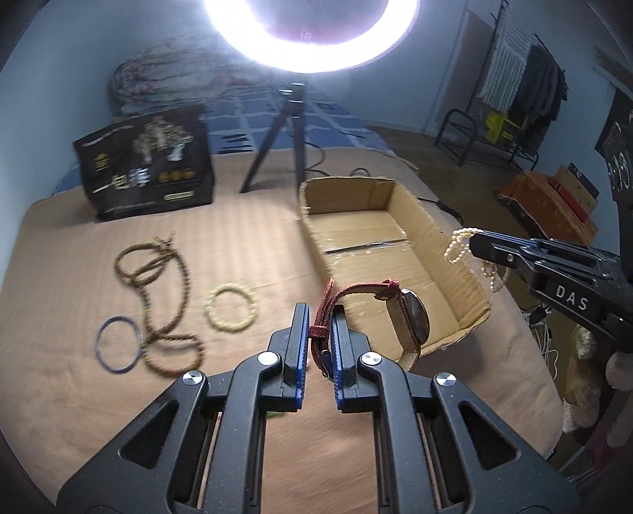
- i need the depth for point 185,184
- 33.0 centimetres
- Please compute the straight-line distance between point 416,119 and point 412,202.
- 188.7 centimetres
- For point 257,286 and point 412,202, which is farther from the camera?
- Point 412,202
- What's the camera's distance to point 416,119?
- 175.9 centimetres
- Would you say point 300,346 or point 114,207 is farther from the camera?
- Point 114,207
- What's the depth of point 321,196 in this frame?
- 35.7 centimetres
